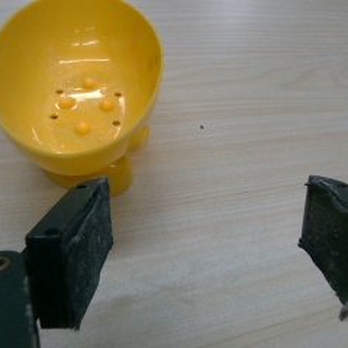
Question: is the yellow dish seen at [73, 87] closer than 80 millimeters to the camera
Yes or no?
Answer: No.

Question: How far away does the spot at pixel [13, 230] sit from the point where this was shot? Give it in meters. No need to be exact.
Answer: It's roughly 0.15 meters from the lens.

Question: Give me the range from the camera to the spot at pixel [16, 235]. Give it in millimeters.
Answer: Maybe 147 millimeters.

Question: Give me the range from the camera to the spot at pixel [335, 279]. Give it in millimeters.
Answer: I'd say 84 millimeters.

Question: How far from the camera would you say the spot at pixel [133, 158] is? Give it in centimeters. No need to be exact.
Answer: It's 19 centimeters away.

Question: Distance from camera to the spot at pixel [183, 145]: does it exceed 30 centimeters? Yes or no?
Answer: No.

